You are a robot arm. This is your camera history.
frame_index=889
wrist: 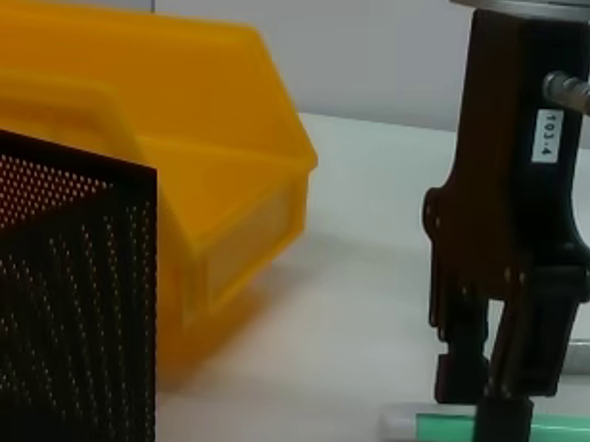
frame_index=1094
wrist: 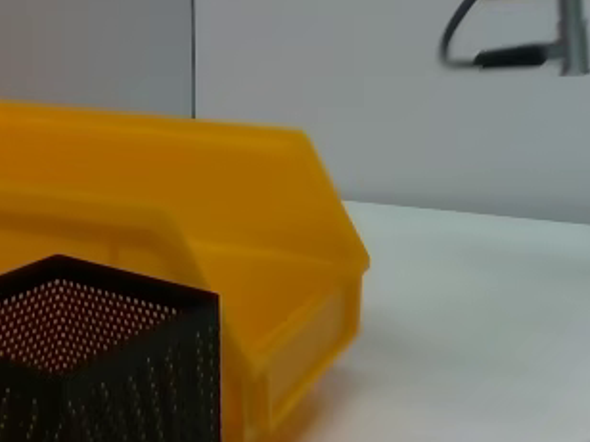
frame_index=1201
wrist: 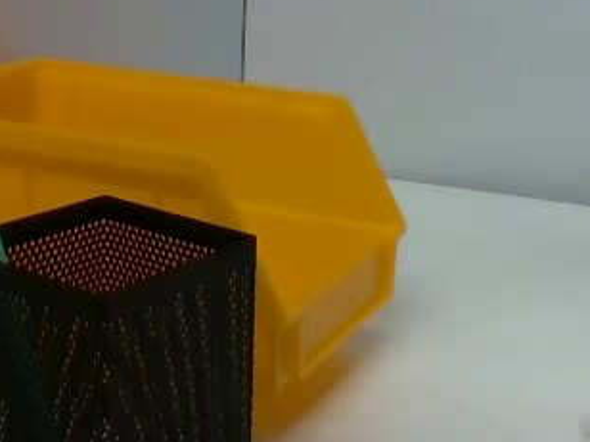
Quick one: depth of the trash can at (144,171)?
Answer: 45.7 cm
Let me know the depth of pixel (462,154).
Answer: 87.5 cm
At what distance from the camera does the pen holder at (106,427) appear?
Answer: 34.2 cm
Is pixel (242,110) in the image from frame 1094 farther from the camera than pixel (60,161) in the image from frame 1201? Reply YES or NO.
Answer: YES
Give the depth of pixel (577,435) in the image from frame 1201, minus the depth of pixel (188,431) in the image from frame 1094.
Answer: 13.3 cm
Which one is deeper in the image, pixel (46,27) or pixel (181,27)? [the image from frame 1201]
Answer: pixel (181,27)
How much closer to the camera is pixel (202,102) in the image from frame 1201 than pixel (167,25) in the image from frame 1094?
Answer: 24.5 cm
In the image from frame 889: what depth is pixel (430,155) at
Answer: 78.4 cm
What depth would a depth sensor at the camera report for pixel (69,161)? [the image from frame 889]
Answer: 38.6 cm
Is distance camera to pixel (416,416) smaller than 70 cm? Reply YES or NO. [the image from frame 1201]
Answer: YES
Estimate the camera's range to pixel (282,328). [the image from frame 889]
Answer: 52.2 cm
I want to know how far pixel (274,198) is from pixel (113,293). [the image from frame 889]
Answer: 16.4 cm
